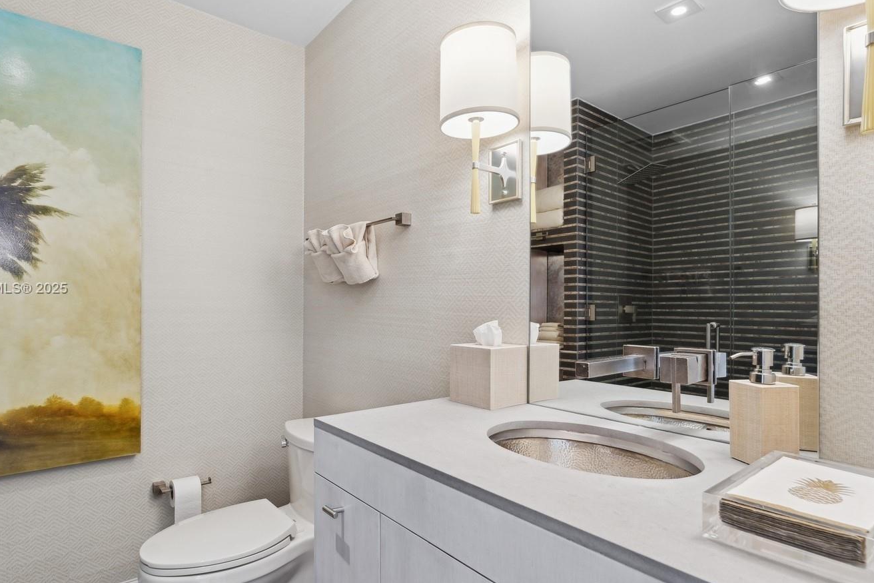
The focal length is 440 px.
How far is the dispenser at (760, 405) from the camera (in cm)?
71.6
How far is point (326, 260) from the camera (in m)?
1.88
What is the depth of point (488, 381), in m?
1.11
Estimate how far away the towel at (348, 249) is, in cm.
176.1
